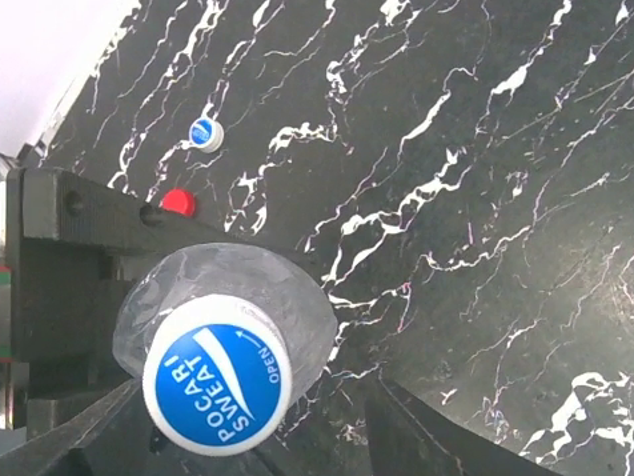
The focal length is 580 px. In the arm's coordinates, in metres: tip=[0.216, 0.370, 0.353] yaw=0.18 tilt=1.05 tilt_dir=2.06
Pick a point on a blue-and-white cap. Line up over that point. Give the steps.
Blue-and-white cap: at (216, 368)
Where the gripper would land: (258, 389)
Gap right in the picture ≈ 0.012 m (as if seen from straight overhead; perspective puts the point's pixel left of the landing spot)
Gap up in the picture ≈ 0.006 m
Picture right, in the arm's axes = (cos(yaw), sin(yaw)) = (cos(0.18), sin(0.18)) = (0.984, 0.179)
Picture up, in the arm's axes = (-sin(yaw), cos(yaw)) = (-0.179, 0.984)
Move = gap right * picture right + gap up * picture up = 0.012 * (0.984, 0.179) + 0.006 * (-0.179, 0.984) = (0.011, 0.008) m
Goal = tip + move = (0.216, 0.370) + (0.011, 0.008) = (0.227, 0.378) m
Length of the move = sqrt(0.011^2 + 0.008^2) = 0.014 m
Lined up before moving (within 0.02 m)? 0.014 < 0.02, so yes
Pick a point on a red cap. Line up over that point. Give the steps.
Red cap: at (180, 196)
Where the gripper would land: (258, 389)
Gap right in the picture ≈ -0.253 m
Gap up in the picture ≈ 0.173 m
Picture right, in the arm's axes = (cos(yaw), sin(yaw)) = (cos(0.18), sin(0.18)) = (0.984, 0.179)
Picture up, in the arm's axes = (-sin(yaw), cos(yaw)) = (-0.179, 0.984)
Move = gap right * picture right + gap up * picture up = -0.253 * (0.984, 0.179) + 0.173 * (-0.179, 0.984) = (-0.280, 0.125) m
Goal = tip + move = (0.216, 0.370) + (-0.280, 0.125) = (-0.064, 0.495) m
Length of the move = sqrt((-0.280)^2 + 0.125^2) = 0.307 m
Lined up before moving (within 0.02 m)? 0.307 >= 0.02, so no
